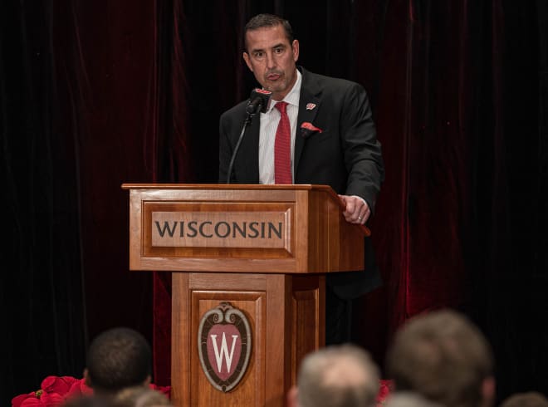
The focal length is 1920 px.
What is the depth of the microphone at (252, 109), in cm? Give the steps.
Edges: (260, 88), (229, 183)
True size across the line of sight ≈ 33.2 cm
Size in pixels = √((260 − 229)² + (183 − 88)²) = 100 px
Distance = focal length × true size ÷ size in pixels = 1920 × 33.2 ÷ 100 = 637.4 cm
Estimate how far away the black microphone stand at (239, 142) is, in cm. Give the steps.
Edges: (251, 111), (226, 182)
True size across the line of sight ≈ 24.5 cm
Size in pixels = √((251 − 226)² + (182 − 111)²) = 75 px
Distance = focal length × true size ÷ size in pixels = 1920 × 24.5 ÷ 75 = 627.2 cm
